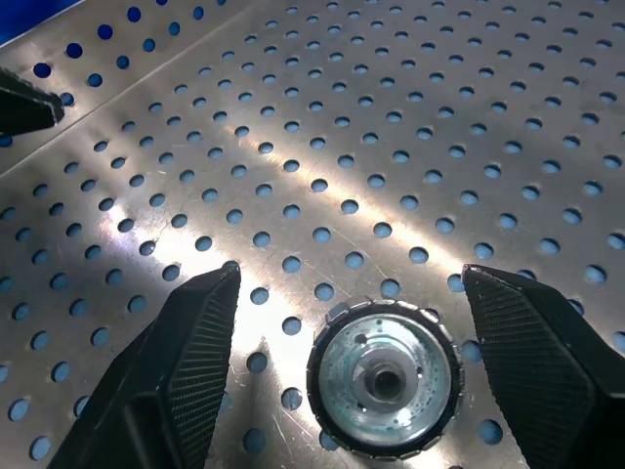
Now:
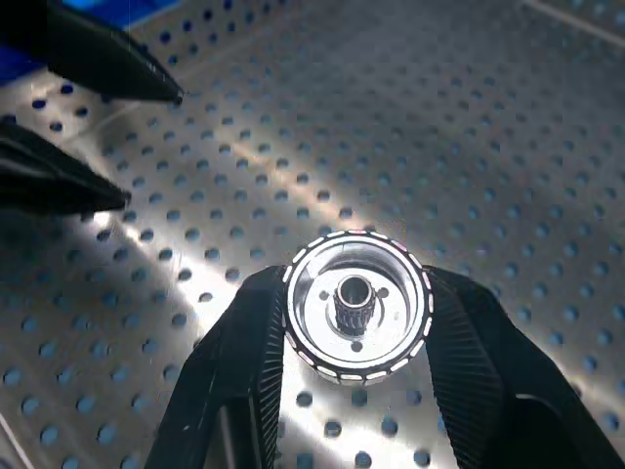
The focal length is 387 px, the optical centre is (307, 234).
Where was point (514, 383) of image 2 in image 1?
on the gripper
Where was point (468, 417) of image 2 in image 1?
on the gripper
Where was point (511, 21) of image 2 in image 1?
out of view
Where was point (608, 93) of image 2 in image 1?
out of view
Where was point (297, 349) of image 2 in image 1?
on the gripper
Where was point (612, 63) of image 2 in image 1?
out of view
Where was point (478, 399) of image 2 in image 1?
on the gripper
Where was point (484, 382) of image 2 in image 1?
on the gripper
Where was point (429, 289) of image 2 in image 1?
on the gripper
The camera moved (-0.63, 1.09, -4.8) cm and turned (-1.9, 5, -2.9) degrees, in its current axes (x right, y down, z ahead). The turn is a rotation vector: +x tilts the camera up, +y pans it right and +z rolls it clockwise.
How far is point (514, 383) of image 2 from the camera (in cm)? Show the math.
In image 1: it moves with the camera, so can't triangulate
Depth by eye ≈ 5.8 cm
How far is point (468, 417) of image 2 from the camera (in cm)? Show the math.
In image 1: it moves with the camera, so can't triangulate
Depth by eye ≈ 6.9 cm
